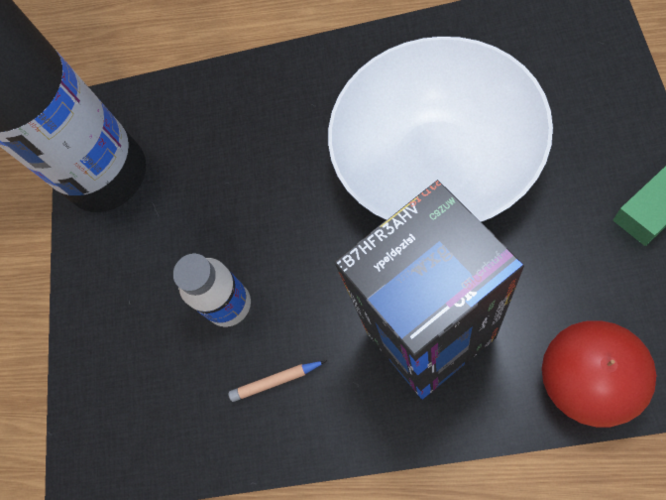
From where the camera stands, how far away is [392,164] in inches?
23.25

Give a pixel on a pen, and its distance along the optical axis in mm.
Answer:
(273, 381), 533 mm

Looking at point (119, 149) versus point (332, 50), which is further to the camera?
point (332, 50)

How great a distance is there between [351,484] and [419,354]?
0.202m

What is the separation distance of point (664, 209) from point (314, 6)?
39.5 cm

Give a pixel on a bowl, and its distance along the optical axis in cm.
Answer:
(440, 127), 59.6 cm

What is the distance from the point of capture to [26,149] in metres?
0.508

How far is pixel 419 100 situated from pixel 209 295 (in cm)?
26.9

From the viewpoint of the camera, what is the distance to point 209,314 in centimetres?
52.6

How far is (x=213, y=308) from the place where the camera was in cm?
51.1

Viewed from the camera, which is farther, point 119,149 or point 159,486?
point 119,149

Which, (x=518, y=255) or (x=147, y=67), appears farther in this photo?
(x=147, y=67)

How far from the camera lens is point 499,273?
354 millimetres

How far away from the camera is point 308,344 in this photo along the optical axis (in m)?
0.549

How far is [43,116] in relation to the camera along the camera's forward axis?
1.595ft

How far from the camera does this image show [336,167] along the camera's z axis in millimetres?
540

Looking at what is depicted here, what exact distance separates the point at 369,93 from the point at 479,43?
4.10 inches

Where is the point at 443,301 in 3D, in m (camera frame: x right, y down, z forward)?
(0.061, 0.028, 0.354)

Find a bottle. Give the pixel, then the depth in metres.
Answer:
(211, 290), 0.497 metres

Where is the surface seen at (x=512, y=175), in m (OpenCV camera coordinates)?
(0.153, -0.064, 0.550)
